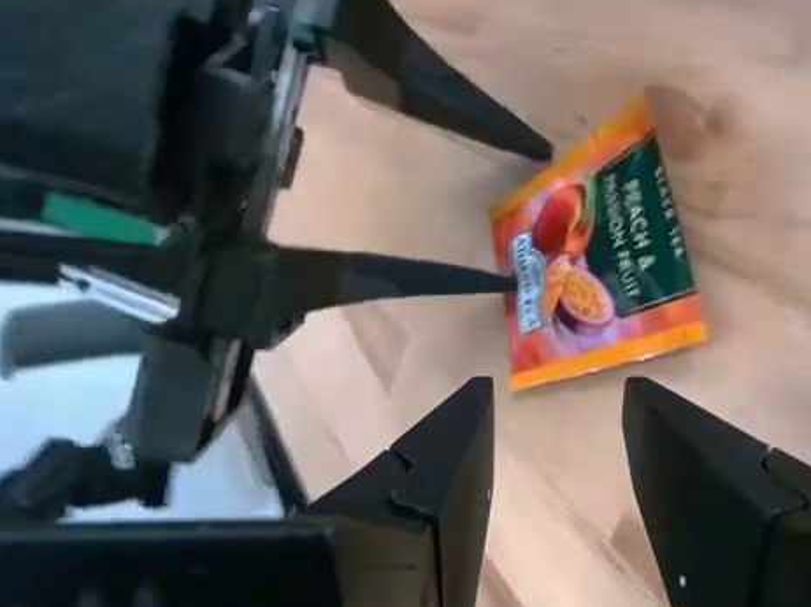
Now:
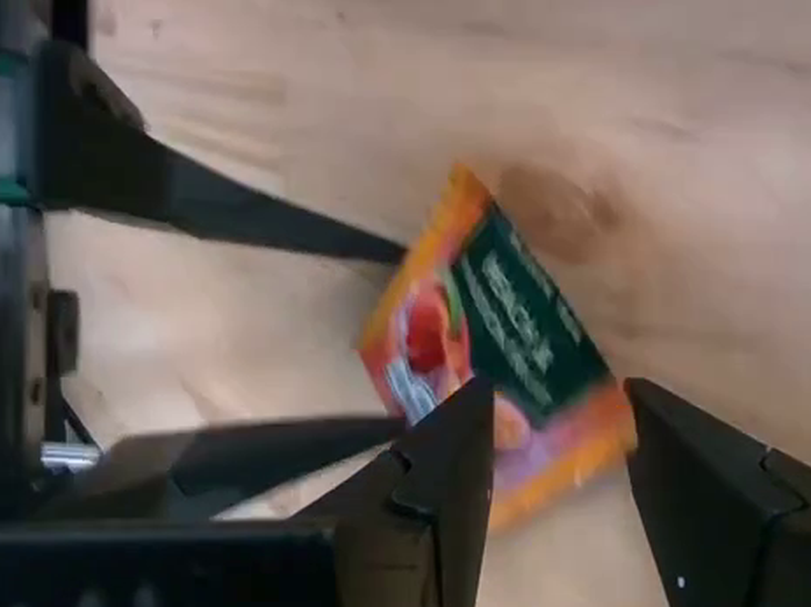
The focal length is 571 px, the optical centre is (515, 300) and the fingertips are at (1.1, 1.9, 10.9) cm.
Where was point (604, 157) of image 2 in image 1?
[726, 81]
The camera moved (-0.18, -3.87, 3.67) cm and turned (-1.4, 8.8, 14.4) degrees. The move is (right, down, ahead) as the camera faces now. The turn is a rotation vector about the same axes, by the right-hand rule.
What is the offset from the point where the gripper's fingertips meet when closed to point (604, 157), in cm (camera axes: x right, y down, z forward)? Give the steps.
Same point in image 1: (726, 81)
Lens distortion: small
Corrected for the turn = (726, 81) rotated by (1.4, -8.8, -14.4) degrees = (573, 39)
Parallax in y = 39 − 157 = -118 px
Pixels from centre = 39 − 300 = -261 px
Depth = (focal length × move down − pixels from centre × move ahead) / parallax = (571 × (-3.87) − (-261) × 3.67) / (-118) = (-2209.77 − (-957.87)) / (-118) = -1251.9 / (-118) = 10.6 cm
Right of the camera = (x − centre x) × depth / focal length = (604 − 515) × 10.6 / 571 = 1.7 cm
Down from the camera = (y − centre y) × depth / focal length = (157 − 300) × 10.6 / 571 = -2.7 cm
Offset = (right, down, depth) − fingertips = (1.7, -2.7, 10.6) − (1.1, 1.9, 10.9) = (0.6, -4.6, -0.3) cm
Is that point where the fingertips would close? no
